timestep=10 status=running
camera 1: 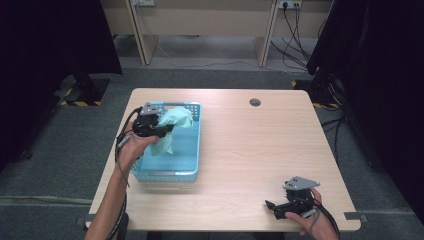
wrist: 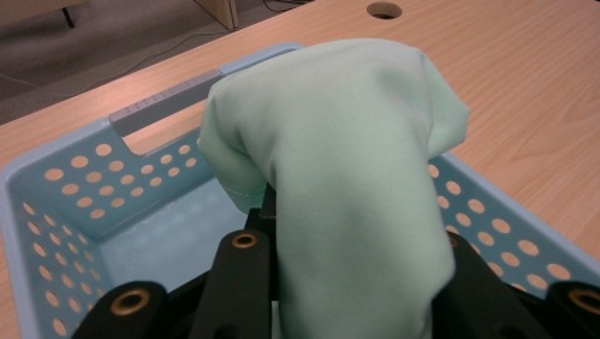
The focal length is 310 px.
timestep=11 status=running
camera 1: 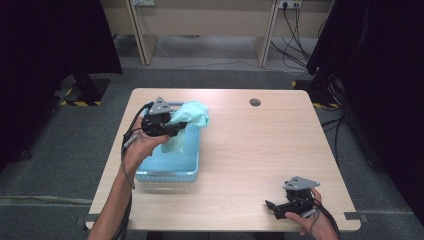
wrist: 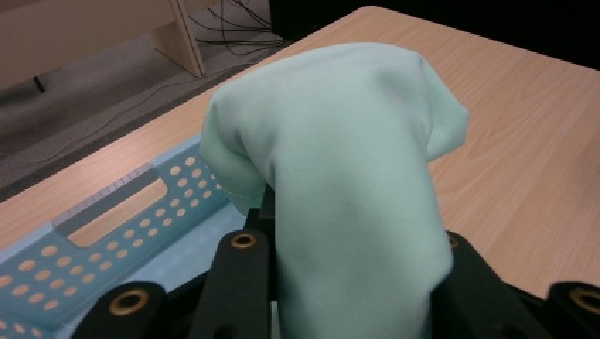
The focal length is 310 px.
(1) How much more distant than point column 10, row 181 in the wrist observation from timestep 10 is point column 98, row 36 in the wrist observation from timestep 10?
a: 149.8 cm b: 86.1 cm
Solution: a
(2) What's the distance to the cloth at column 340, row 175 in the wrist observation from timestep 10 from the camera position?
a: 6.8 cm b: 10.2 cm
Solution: a
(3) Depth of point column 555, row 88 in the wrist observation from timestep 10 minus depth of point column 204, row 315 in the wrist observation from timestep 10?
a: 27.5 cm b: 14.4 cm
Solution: a
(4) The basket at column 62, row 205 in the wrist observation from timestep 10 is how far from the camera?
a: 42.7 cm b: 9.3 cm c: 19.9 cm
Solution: c
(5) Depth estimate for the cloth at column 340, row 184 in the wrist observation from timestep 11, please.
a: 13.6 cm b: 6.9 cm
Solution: b
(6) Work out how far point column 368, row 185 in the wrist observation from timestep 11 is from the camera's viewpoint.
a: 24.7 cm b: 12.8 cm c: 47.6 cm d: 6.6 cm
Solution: d
